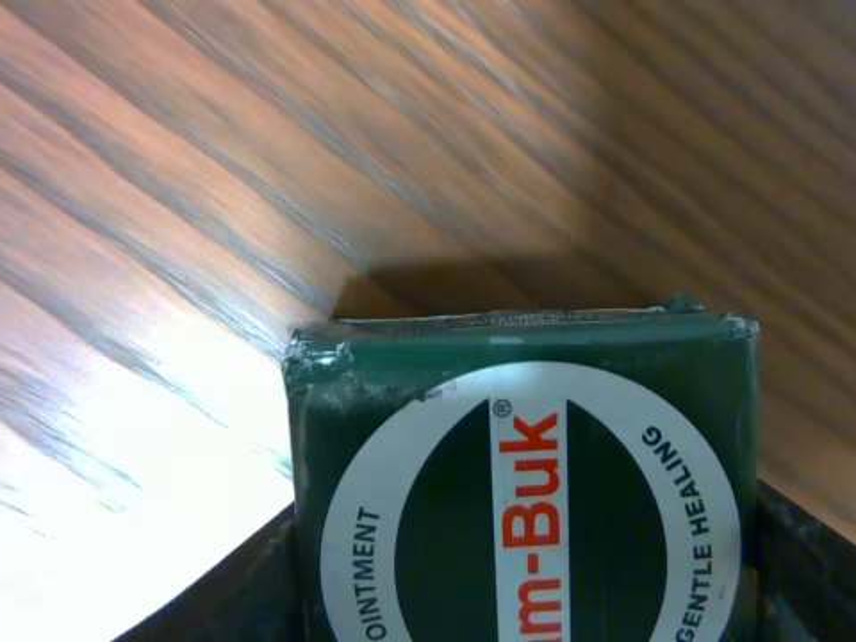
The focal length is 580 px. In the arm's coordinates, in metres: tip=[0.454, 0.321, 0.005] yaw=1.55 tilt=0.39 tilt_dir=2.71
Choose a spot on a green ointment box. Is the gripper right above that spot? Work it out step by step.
Green ointment box: at (525, 462)
Going straight down, the gripper lands at: (507, 531)
Offset right in the image ≈ -0.001 m
Offset up in the image ≈ 0.019 m
Image right, in the arm's axes = (cos(yaw), sin(yaw)) = (cos(1.55), sin(1.55)) = (0.021, 1.000)
Image up, in the arm's axes = (-sin(yaw), cos(yaw)) = (-1.000, 0.021)
Move = offset right * image right + offset up * image up = -0.001 * (0.021, 1.000) + 0.019 * (-1.000, 0.021) = (-0.019, -0.001) m
Target = tip + move = (0.454, 0.321) + (-0.019, -0.001) = (0.435, 0.320) m
Distance to move = sqrt((-0.019)^2 + (-0.001)^2) = 0.019 m
Lined up (within 0.02 m)? 0.019 < 0.02, so yes
